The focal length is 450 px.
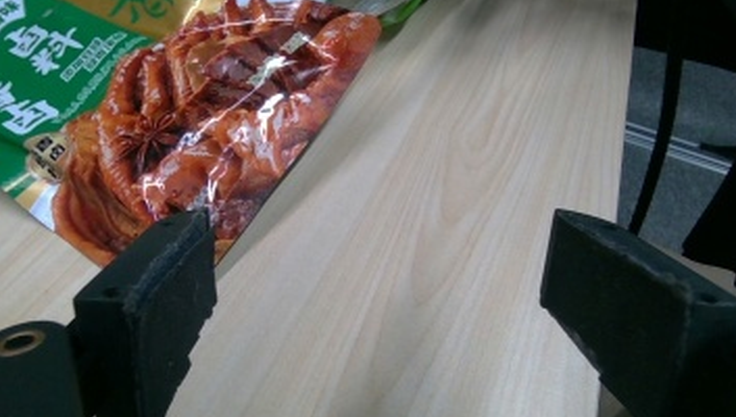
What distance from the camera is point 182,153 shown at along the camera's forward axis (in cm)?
18.5

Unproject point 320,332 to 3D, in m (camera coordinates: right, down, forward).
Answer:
(-0.018, 0.045, 0.165)

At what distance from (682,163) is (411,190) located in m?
1.27

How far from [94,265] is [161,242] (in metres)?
0.11

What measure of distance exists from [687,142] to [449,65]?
126.6cm

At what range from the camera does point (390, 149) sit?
228 millimetres

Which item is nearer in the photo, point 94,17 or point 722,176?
point 94,17

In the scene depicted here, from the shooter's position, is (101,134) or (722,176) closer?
(101,134)

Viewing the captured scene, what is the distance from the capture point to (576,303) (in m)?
0.09

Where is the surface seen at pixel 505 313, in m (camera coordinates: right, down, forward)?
(0.053, 0.041, 0.178)

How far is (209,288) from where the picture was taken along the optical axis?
3.80 inches

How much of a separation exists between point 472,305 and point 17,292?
0.564 ft

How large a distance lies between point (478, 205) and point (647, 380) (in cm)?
14.3

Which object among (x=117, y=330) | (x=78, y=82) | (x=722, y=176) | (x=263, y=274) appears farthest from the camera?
(x=722, y=176)

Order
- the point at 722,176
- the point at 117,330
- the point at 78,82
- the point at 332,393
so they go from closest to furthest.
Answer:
the point at 117,330
the point at 332,393
the point at 78,82
the point at 722,176

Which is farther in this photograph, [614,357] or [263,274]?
[263,274]

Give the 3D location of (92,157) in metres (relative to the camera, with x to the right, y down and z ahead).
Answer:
(-0.116, -0.022, 0.183)

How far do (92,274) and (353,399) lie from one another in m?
0.11

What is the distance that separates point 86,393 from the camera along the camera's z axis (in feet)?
0.21

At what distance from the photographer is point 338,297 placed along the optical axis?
6.88 inches

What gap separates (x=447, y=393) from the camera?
0.16 meters

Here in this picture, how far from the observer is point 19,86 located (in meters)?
0.21

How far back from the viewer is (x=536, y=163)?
233 mm
